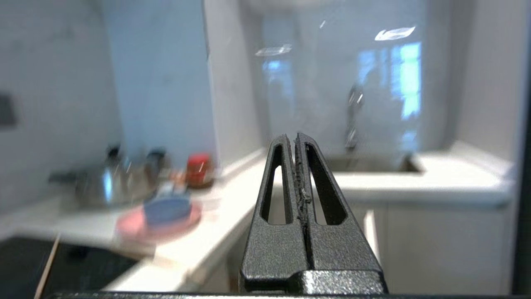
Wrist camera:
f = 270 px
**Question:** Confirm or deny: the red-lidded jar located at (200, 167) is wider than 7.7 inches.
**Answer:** No.

